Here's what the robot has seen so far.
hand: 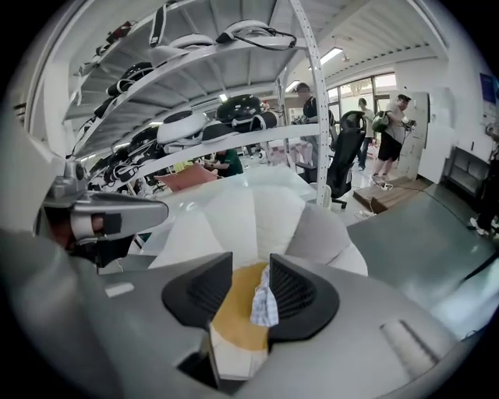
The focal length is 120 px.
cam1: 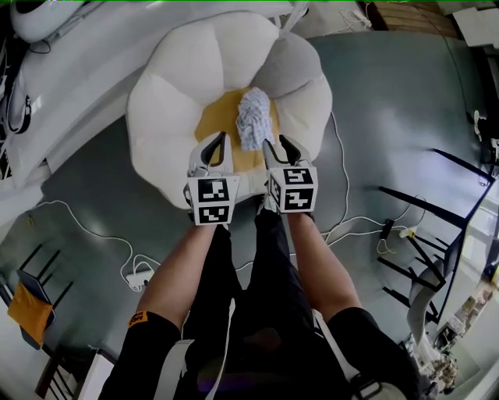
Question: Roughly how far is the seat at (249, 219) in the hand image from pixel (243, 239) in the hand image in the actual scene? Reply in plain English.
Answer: My estimate is 3.8 inches.

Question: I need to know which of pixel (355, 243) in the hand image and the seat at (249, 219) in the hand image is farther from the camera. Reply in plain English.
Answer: Pixel (355, 243) in the hand image is farther.

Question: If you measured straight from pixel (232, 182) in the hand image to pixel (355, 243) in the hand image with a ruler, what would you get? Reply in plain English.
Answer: roughly 42.4 inches

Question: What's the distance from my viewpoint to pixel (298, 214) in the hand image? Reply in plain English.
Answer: Looks like 19.8 inches.

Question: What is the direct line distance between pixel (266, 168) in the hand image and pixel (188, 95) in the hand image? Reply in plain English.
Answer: They're about 36.7 inches apart.

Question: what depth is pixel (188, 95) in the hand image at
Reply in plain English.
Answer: About 26.5 inches.

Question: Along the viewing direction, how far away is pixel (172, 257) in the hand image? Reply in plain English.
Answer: Depth: 15.4 inches.

